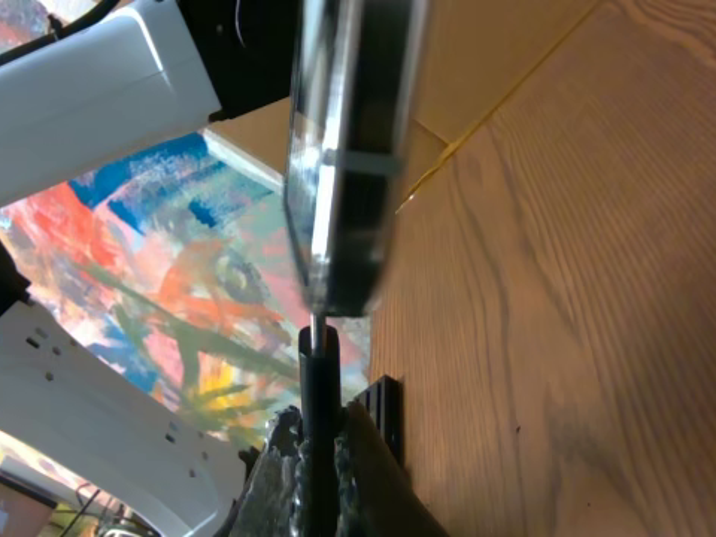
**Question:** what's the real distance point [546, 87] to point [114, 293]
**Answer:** 35.3 in

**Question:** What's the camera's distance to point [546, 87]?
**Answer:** 24.3 in

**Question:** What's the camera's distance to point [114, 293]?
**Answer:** 39.5 in

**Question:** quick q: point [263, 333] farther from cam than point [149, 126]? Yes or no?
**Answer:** Yes

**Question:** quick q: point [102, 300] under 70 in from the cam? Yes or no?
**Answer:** Yes

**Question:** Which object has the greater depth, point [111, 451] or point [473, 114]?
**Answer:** Point [473, 114]

